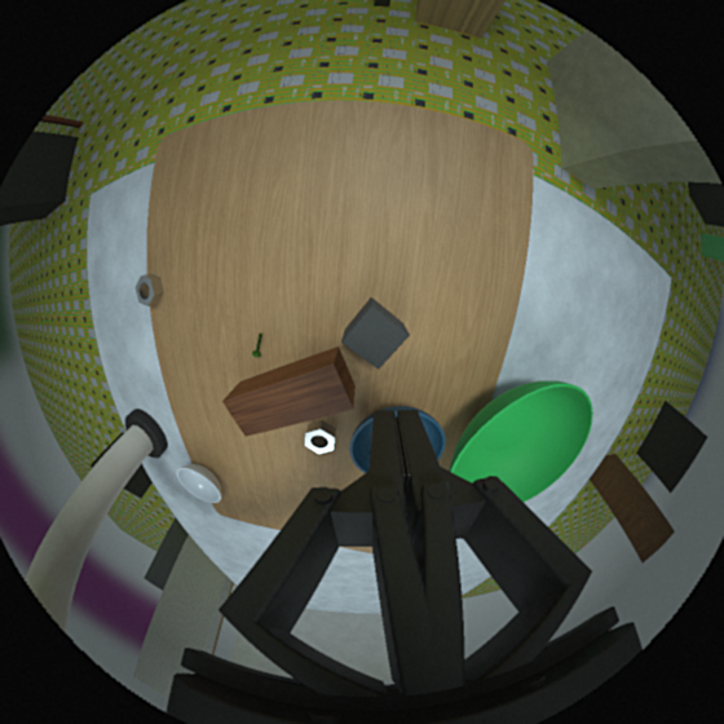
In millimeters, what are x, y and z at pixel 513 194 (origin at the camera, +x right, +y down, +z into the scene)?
(146, -161, 171)

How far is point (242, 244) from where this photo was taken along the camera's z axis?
7.79 inches

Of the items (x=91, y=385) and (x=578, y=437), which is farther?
(x=91, y=385)

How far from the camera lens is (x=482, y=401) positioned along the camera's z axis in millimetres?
261

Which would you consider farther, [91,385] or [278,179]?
[91,385]

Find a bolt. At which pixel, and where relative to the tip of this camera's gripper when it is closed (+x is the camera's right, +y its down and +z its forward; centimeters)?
(257, 347), offset (-11.5, -4.2, 13.8)

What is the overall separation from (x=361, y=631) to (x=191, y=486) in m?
1.162

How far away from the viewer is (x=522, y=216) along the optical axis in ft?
0.587

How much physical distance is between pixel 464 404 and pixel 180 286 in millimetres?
341

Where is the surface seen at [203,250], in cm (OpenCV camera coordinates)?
(-15.8, -11.2, 19.8)

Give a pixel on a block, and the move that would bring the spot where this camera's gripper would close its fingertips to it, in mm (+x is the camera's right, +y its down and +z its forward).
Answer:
(375,334), offset (-2, -49, 98)

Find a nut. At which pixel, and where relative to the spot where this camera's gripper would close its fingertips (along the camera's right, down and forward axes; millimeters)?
(317, 441), offset (-65, 65, 184)

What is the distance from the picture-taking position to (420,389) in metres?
0.255

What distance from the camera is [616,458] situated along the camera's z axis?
3.869ft

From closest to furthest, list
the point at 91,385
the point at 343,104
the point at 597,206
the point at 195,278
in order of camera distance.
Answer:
the point at 343,104 < the point at 195,278 < the point at 597,206 < the point at 91,385

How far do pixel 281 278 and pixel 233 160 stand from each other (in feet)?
0.446

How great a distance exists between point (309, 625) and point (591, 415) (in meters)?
1.383

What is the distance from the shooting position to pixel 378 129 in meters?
0.154

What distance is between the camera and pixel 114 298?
0.214m

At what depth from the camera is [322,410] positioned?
0.217 meters

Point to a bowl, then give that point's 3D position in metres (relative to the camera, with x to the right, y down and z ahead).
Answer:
[526,437], at (0.225, 0.103, 0.279)
